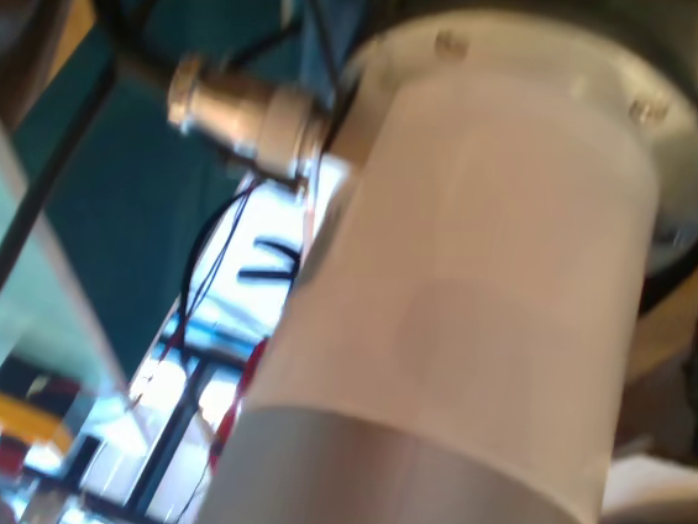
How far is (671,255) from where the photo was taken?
0.805 ft

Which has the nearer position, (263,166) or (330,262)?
(330,262)

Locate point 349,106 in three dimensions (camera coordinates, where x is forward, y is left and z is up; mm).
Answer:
(216, 0, 44)

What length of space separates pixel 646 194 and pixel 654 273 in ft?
0.239

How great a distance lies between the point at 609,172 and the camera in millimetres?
194

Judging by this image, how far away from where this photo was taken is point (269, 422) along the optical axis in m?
0.163

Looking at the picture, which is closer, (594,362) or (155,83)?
(594,362)

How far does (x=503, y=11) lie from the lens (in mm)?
191

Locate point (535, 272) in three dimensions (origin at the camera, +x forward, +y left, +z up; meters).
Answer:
(0.172, -0.042, -0.002)

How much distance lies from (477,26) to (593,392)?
9.5 centimetres

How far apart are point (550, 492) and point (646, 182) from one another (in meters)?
0.095

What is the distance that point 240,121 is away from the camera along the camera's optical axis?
22.1cm

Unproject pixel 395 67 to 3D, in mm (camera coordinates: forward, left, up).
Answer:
(216, -13, 56)

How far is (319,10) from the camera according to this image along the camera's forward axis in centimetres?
20.1

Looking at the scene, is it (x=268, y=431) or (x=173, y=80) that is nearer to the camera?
(x=268, y=431)

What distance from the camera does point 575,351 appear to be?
0.169 metres

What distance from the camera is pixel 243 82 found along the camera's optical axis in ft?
0.742

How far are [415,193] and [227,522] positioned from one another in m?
0.087

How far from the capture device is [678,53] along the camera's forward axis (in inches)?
7.44

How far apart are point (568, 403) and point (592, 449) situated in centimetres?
1.2
